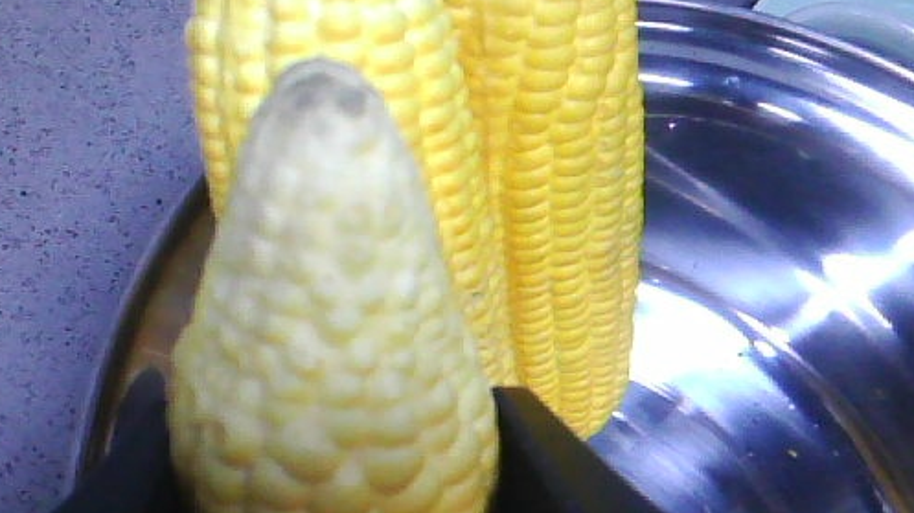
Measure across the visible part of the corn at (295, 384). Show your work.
Actual size: about 3.4 cm
Endpoints: (171, 387), (485, 381)
Apparent size = sqrt((485 - 171)^2 + (387 - 381)^2) = 314 px
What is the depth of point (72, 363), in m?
0.30
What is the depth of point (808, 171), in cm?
23.3
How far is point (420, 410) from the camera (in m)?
0.09
